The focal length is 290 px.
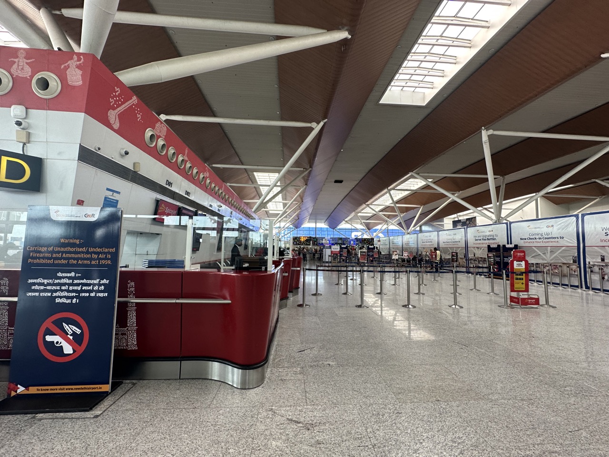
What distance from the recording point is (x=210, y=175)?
11047 mm

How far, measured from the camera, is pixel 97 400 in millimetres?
2799

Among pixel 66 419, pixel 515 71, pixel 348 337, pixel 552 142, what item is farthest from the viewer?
pixel 552 142

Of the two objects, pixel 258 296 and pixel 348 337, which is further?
pixel 348 337

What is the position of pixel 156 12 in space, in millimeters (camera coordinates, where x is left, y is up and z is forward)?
(3664, 5351, 7246)

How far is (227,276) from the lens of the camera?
3.33 meters

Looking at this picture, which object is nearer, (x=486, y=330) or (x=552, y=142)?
(x=486, y=330)

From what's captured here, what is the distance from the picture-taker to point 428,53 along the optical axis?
31.4ft

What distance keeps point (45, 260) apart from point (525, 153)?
21.7 m

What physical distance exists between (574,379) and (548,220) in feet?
43.7

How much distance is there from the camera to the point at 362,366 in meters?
3.80

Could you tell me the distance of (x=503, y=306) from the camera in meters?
8.23

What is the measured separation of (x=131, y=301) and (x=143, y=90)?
8.90 meters

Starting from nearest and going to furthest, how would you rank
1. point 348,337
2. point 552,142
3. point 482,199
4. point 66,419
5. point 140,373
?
point 66,419
point 140,373
point 348,337
point 552,142
point 482,199

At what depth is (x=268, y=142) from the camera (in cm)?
1745

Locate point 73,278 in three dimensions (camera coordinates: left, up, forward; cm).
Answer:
(231, -50, 292)

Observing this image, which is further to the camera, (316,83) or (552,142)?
(552,142)

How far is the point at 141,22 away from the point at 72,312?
18.6ft

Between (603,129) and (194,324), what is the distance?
18.4m

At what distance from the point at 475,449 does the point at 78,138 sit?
18.2 feet

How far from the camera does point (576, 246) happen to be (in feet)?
40.2

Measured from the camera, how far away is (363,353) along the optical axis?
14.2ft

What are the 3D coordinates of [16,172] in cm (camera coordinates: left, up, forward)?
(364, 71, 369)
